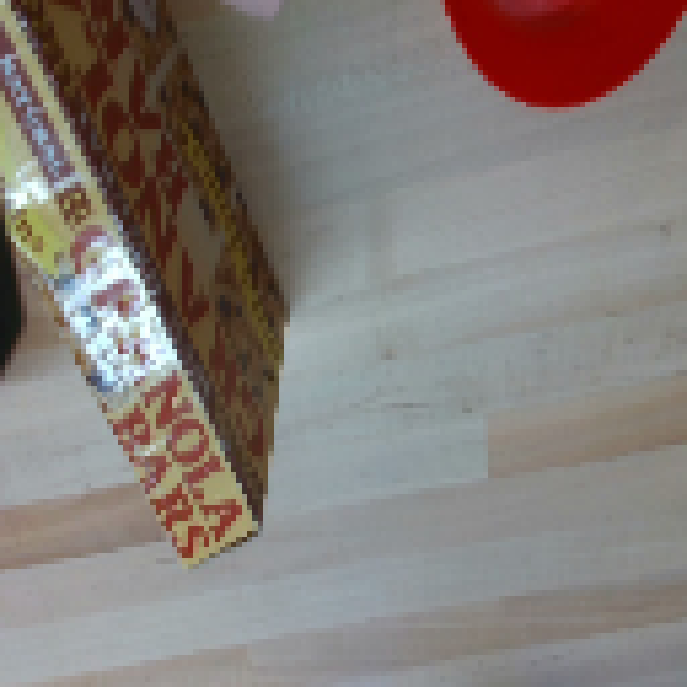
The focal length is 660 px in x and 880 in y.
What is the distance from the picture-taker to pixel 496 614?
452 mm

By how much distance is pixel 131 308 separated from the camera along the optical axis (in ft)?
0.777

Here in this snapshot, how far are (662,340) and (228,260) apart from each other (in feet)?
0.796

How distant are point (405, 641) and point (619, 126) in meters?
0.286

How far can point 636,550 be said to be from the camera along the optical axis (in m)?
0.428

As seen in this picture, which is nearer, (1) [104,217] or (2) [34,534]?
(1) [104,217]

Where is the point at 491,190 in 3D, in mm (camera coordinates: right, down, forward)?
(77, -60, 349)

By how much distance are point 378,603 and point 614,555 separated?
155 millimetres

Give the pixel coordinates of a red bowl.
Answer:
[566,40]

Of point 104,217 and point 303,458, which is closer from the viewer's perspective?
point 104,217

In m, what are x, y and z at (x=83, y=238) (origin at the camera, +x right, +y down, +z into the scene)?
(-0.089, -0.026, 0.229)

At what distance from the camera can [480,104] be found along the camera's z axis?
1.095 ft

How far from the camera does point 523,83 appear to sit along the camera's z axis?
11.84 inches

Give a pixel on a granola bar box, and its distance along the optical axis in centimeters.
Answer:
(147, 297), 23.6 centimeters

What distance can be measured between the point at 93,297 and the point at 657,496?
0.342 m

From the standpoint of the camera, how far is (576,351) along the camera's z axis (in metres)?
0.379

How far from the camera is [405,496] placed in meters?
0.418

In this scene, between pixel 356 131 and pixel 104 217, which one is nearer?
pixel 104 217

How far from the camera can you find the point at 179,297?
0.840 ft
